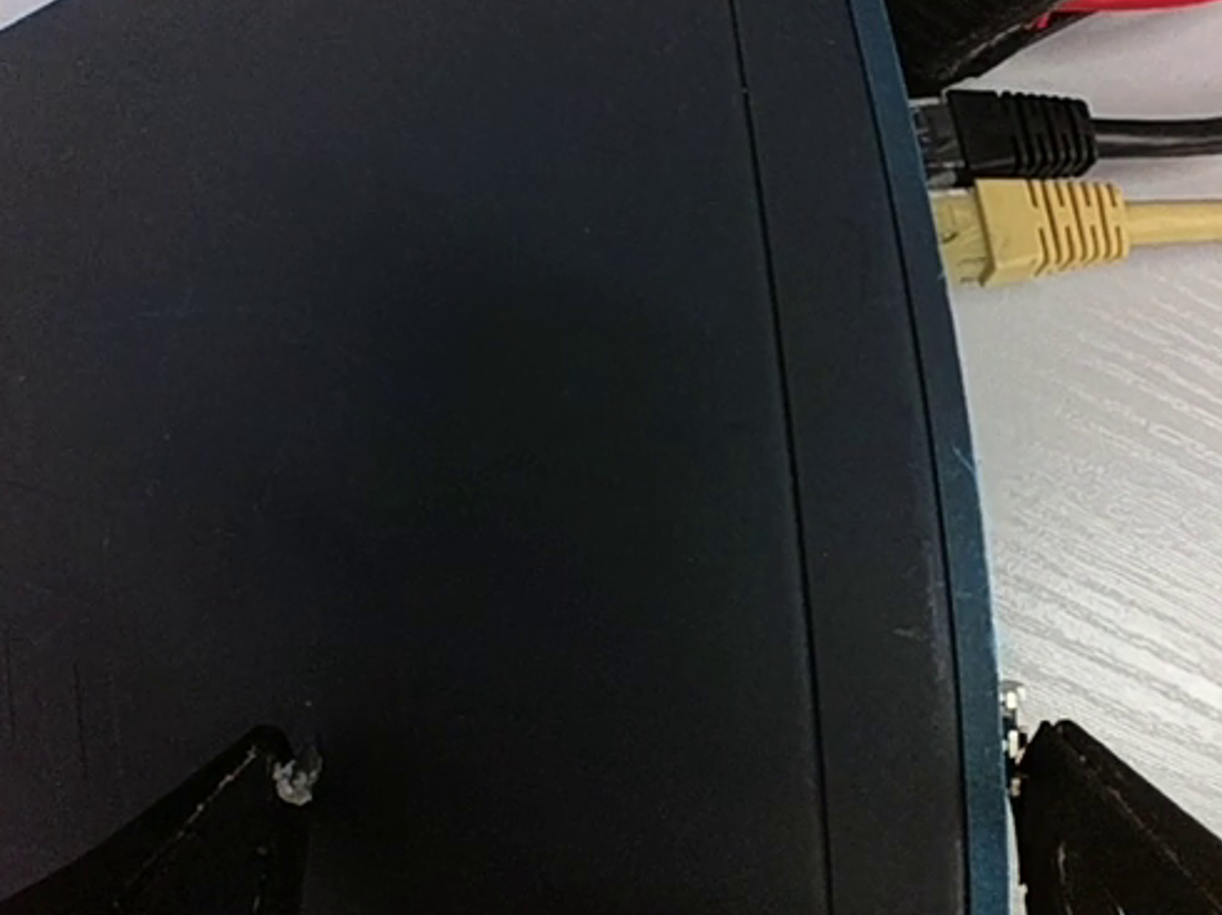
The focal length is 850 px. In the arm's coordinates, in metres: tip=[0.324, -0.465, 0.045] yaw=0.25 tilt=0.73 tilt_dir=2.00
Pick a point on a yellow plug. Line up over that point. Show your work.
Yellow plug: pixel (1043, 228)
Going straight down, the gripper lands at: (662, 789)
Offset right in the image ≈ 0.057 m
Offset up in the image ≈ 0.076 m
Image right, in the arm's axes = (cos(yaw), sin(yaw)) = (cos(0.25), sin(0.25)) = (0.969, 0.247)
Image up, in the arm's axes = (-sin(yaw), cos(yaw)) = (-0.247, 0.969)
Move = offset right × image right + offset up × image up = 0.057 × (0.969, 0.247) + 0.076 × (-0.247, 0.969) = (0.036, 0.088) m
Goal = tip + move = (0.324, -0.465) + (0.036, 0.088) = (0.360, -0.377) m
Length of the move = √(0.036² + 0.088²) = 0.095 m
Lined up to begin with (within 0.02 m)? 0.095 ≥ 0.02, so no
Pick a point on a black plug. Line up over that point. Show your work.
Black plug: pixel (1021, 135)
Going straight down, the gripper lands at: (662, 789)
Offset right in the image ≈ 0.054 m
Offset up in the image ≈ 0.091 m
Image right, in the arm's axes = (cos(yaw), sin(yaw)) = (cos(0.25), sin(0.25)) = (0.969, 0.247)
Image up, in the arm's axes = (-sin(yaw), cos(yaw)) = (-0.247, 0.969)
Move = offset right × image right + offset up × image up = 0.054 × (0.969, 0.247) + 0.091 × (-0.247, 0.969) = (0.030, 0.102) m
Goal = tip + move = (0.324, -0.465) + (0.030, 0.102) = (0.354, -0.363) m
Length of the move = √(0.030² + 0.102²) = 0.106 m
Lined up to begin with (within 0.02 m)? 0.106 ≥ 0.02, so no
